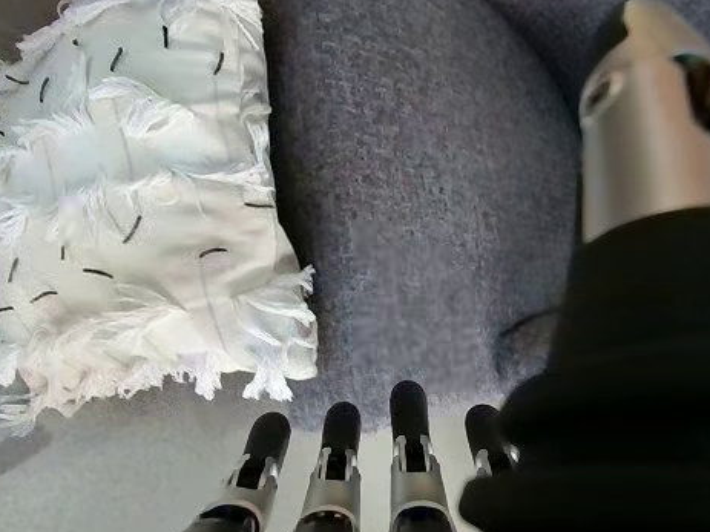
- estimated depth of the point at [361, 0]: 495 mm
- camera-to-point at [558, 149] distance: 722 mm
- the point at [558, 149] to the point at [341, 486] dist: 719 mm
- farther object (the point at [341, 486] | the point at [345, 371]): the point at [345, 371]
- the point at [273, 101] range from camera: 473 mm
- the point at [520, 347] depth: 488 mm
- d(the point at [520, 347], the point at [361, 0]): 387 mm
